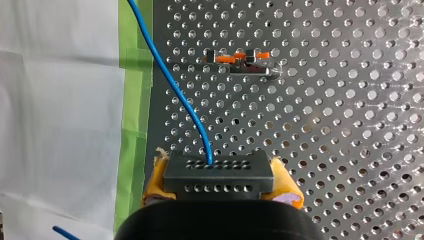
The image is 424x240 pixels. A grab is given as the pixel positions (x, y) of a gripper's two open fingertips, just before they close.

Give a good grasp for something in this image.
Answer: [[245, 82], [249, 38]]

